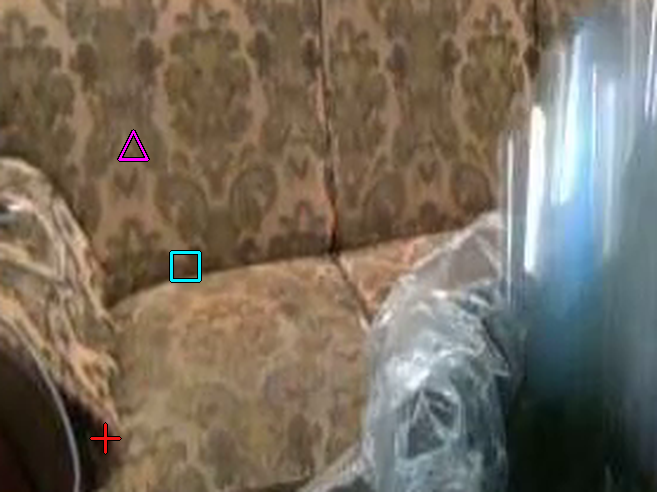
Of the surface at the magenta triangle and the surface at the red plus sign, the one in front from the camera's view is the surface at the red plus sign.
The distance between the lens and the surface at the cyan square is 1.65 m.
